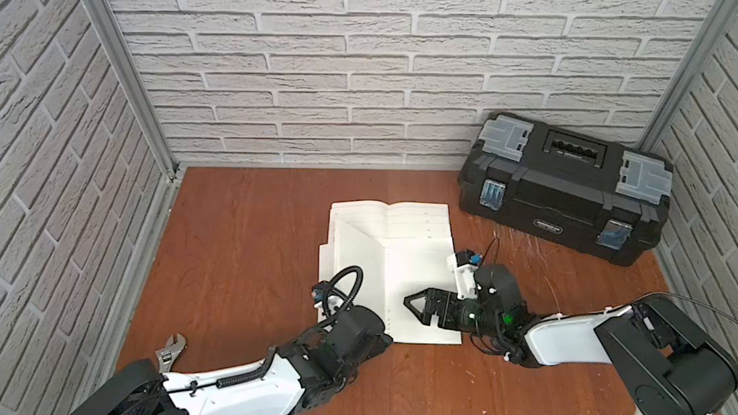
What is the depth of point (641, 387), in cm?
50.4
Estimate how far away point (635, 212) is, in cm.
92.9
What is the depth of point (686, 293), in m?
1.06
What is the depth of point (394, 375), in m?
0.90
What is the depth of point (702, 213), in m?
1.01
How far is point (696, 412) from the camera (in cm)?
47.7
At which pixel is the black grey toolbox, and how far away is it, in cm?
(602, 200), 94.6 cm
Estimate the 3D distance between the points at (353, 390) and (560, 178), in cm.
57.9
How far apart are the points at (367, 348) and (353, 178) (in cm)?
60.4
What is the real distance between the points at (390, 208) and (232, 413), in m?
0.69
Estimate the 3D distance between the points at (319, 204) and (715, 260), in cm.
84.1
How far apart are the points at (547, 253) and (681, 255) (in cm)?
29.6
